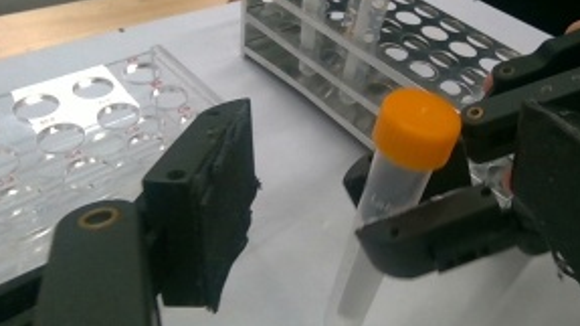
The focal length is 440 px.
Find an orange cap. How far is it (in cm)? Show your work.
Position in the image: (419, 124)
Opposite edges: (381, 112), (451, 147)
Size in pixels = sqrt((451 - 381)^2 + (147 - 112)^2) = 78 px
True size: about 1.9 cm
Depth = focal length * true size / size in pixels = 440 * 1.9 / 78 = 10.7 cm
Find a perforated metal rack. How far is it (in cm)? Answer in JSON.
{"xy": [433, 55], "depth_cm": 27.7}
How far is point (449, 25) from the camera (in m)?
0.31
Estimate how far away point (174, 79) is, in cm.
21.6
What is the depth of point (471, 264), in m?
0.25
